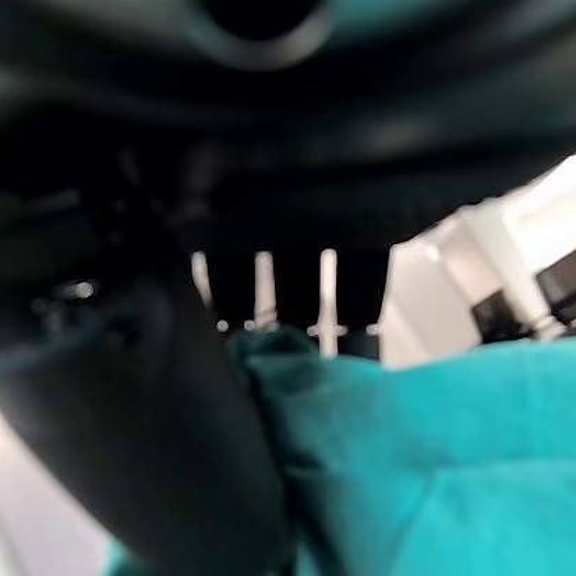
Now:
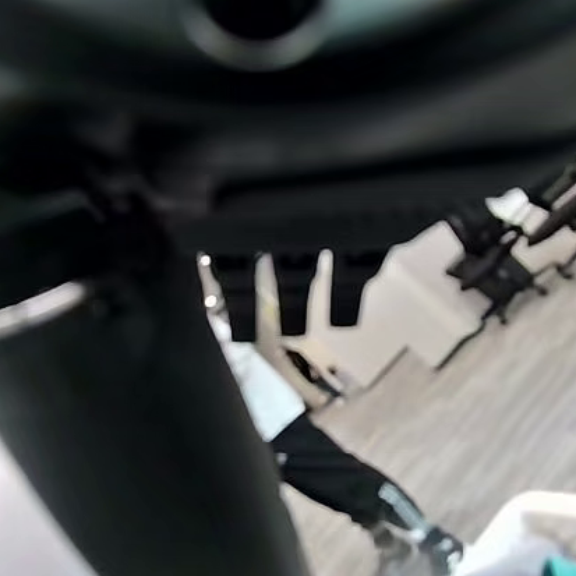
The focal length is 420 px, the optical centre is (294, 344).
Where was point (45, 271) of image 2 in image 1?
on the gripper
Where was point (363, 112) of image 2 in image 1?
on the gripper
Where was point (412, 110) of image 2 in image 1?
on the gripper
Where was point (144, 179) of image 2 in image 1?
on the gripper
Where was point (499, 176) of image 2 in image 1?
on the gripper
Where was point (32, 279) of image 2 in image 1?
on the gripper
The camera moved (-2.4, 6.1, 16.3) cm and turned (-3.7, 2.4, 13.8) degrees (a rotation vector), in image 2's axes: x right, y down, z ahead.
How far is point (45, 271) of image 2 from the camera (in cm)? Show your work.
In image 1: it moves with the camera, so can't triangulate
Depth by eye ≈ 6.1 cm
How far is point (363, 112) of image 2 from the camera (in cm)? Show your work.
In image 1: it moves with the camera, so can't triangulate
Depth by eye ≈ 5.8 cm
